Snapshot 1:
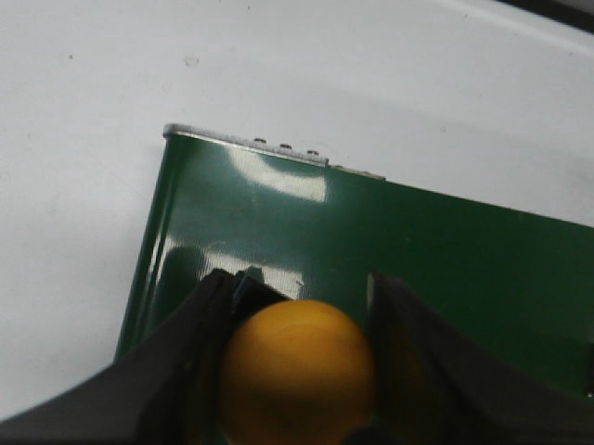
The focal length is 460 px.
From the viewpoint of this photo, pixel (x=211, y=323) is nine centimetres away.
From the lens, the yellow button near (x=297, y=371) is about ten centimetres away.
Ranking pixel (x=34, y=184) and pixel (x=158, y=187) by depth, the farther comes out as pixel (x=34, y=184).
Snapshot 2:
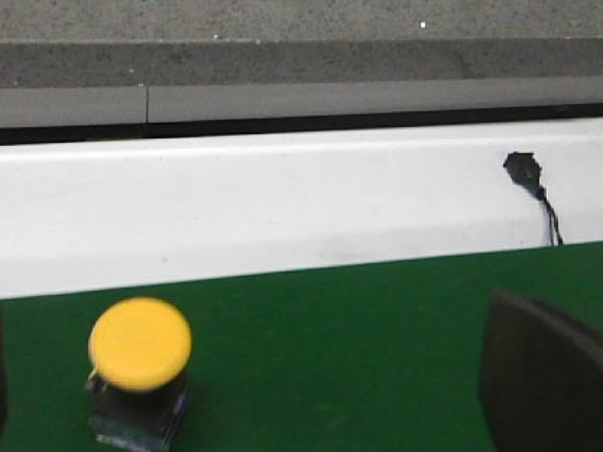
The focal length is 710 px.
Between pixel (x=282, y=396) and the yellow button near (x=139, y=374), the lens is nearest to the yellow button near (x=139, y=374).
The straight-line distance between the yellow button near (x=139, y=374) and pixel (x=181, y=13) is thirty-one centimetres.
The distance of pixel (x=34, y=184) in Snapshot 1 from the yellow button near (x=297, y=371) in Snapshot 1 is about twenty-three centimetres.
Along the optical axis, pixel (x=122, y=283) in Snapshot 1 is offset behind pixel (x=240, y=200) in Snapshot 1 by five centimetres.
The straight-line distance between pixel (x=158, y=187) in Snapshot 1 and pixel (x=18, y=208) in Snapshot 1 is ten centimetres.
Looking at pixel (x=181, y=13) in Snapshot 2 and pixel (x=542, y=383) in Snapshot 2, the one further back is pixel (x=181, y=13) in Snapshot 2.
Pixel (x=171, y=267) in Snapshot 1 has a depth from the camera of twenty-one centimetres.
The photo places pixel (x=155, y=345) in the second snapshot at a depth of twenty-seven centimetres.
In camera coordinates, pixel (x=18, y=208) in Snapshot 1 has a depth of twenty-six centimetres.
